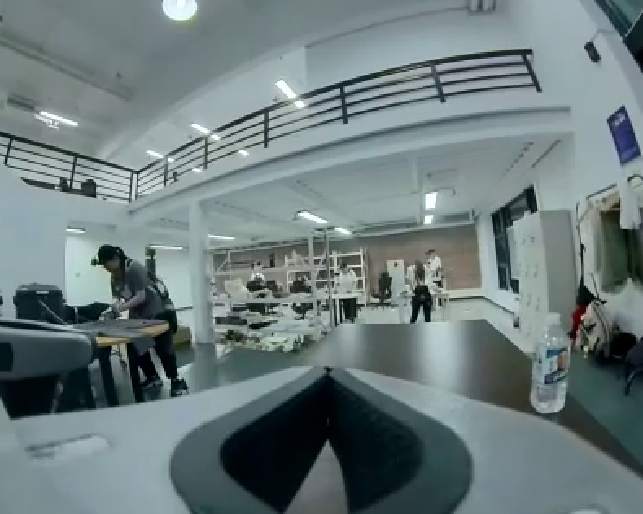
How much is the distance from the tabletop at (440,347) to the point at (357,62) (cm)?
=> Close to 393.0 centimetres.
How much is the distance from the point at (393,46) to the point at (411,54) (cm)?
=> Close to 34.2 centimetres.
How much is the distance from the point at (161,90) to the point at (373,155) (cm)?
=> Close to 511.5 centimetres.
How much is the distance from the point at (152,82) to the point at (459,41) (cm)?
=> Close to 613.1 centimetres.
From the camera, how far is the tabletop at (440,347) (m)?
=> Approximately 0.912 metres.
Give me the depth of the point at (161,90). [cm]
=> About 425.7 centimetres.
